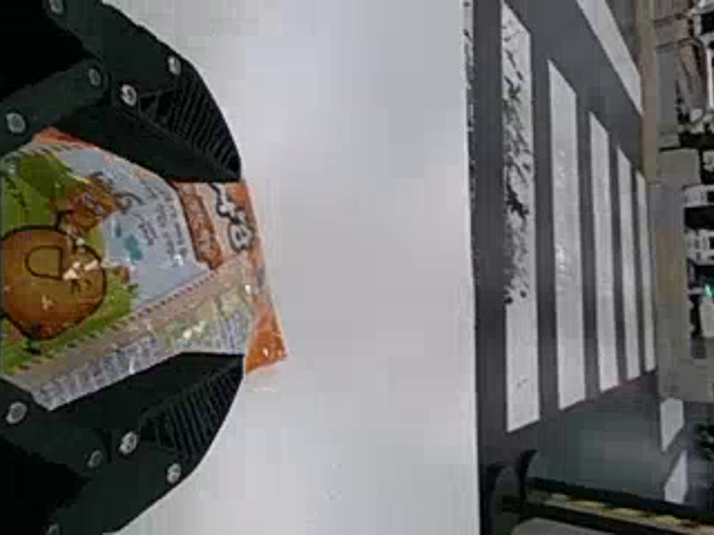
**Question:** distance from camera to the point at (x=509, y=426)?
a) 1.22 metres
b) 0.64 metres
c) 2.31 metres
**Answer:** c) 2.31 metres

**Question:** Tell me how far it is between the point at (x=616, y=275) and the point at (x=601, y=244).
a) 0.54 metres
b) 0.27 metres
**Answer:** a) 0.54 metres

**Question:** How far does the camera sit from the point at (x=371, y=179)?
a) 0.42 metres
b) 0.23 metres
**Answer:** a) 0.42 metres

**Question:** Measure the point at (x=570, y=152) to the point at (x=639, y=143), straight line.
a) 0.91 metres
b) 0.52 metres
c) 2.77 metres
d) 1.59 metres
**Answer:** c) 2.77 metres

**Question:** Next, the distance between the point at (x=371, y=179) and the point at (x=286, y=308).
a) 0.14 metres
b) 0.21 metres
**Answer:** a) 0.14 metres

**Question:** Tell me the distance between the camera and the point at (x=601, y=244).
a) 3.79 metres
b) 2.35 metres
**Answer:** a) 3.79 metres

**Question:** Give the depth of the point at (x=616, y=275) relative to the camera.
a) 2.64 metres
b) 4.13 metres
**Answer:** b) 4.13 metres

